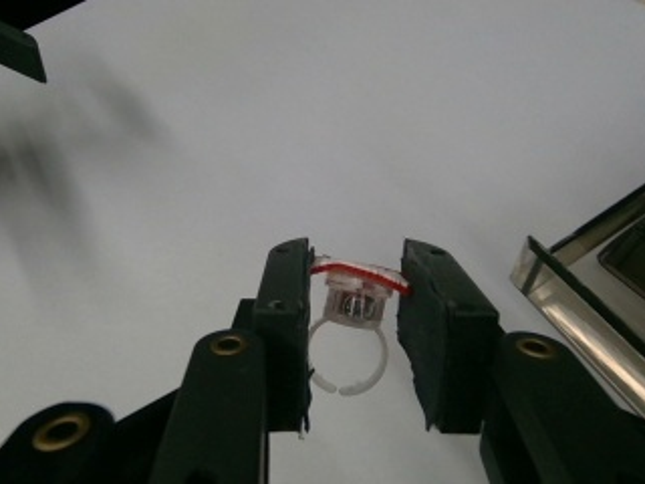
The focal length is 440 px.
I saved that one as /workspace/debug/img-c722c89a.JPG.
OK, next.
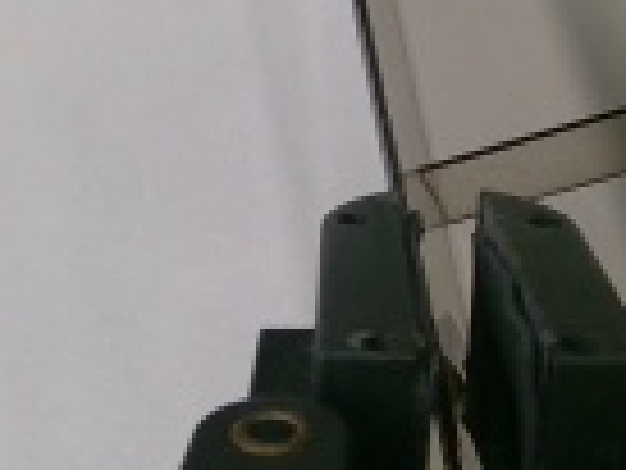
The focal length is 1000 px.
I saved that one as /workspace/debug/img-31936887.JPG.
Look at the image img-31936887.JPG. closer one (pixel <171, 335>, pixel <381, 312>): pixel <381, 312>
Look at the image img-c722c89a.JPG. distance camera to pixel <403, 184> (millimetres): 258
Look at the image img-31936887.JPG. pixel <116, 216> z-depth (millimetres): 233
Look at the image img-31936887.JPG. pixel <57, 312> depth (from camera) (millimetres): 228
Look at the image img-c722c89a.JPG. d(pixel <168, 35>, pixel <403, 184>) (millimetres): 268
